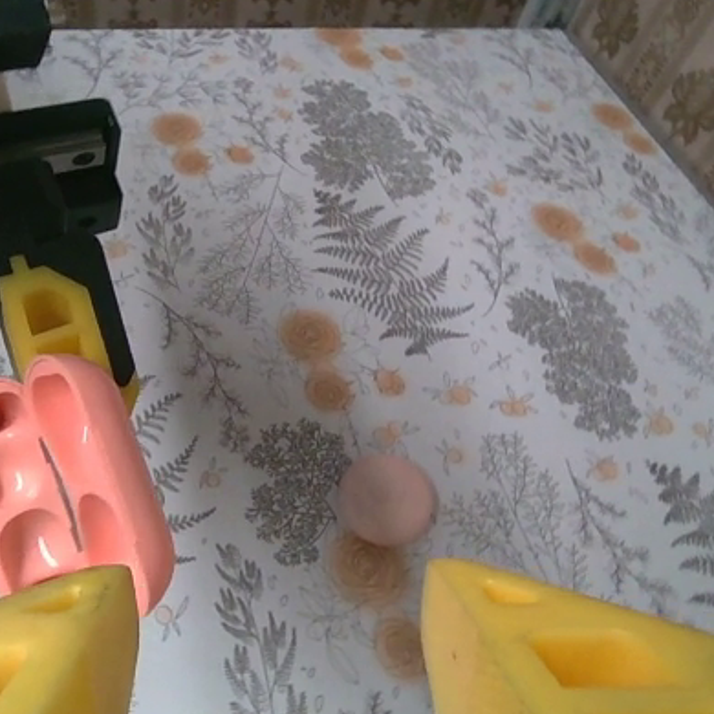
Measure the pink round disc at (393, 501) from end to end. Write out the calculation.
True size ≈ 5.0 cm
Edges: (339, 501), (434, 501)
Size in pixels = 434 - 339 = 95 px
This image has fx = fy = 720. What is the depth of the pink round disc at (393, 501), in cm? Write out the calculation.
Depth = focal length × true size / size in pixels = 720 × 5.0 / 95 = 37.9 cm
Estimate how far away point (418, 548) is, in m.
0.376
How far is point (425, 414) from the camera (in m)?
0.428
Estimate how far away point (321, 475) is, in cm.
39.4
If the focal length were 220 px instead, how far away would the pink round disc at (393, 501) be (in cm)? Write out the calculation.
Depth = focal length × true size / size in pixels = 220 × 5.0 / 95 = 11.6 cm
